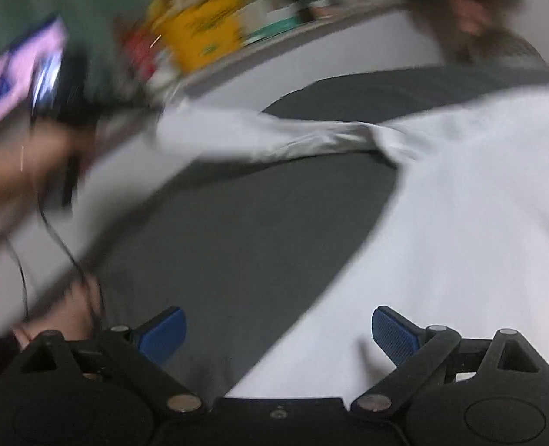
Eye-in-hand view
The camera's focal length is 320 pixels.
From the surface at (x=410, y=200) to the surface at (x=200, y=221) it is 0.244 meters.
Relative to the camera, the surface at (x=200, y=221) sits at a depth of 0.390 meters.
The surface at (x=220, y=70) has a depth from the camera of 0.618 meters.
